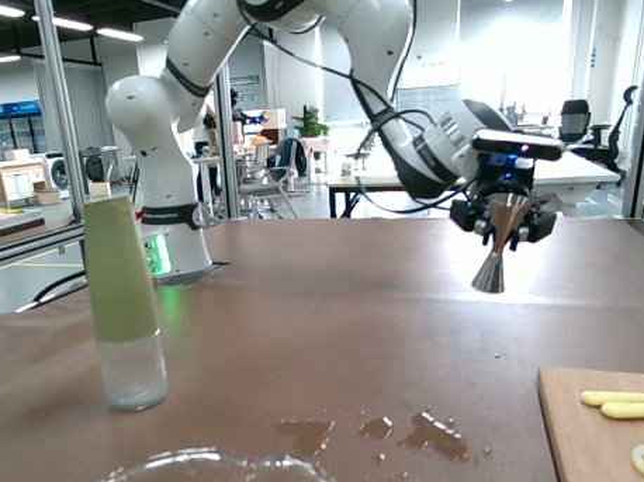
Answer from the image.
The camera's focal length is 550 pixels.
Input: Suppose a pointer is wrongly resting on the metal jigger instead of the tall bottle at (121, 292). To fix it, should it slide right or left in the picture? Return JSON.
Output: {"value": "left"}
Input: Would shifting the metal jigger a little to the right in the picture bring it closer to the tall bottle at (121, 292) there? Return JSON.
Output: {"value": "no"}
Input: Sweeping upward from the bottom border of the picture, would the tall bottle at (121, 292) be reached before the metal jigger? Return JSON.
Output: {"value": "yes"}
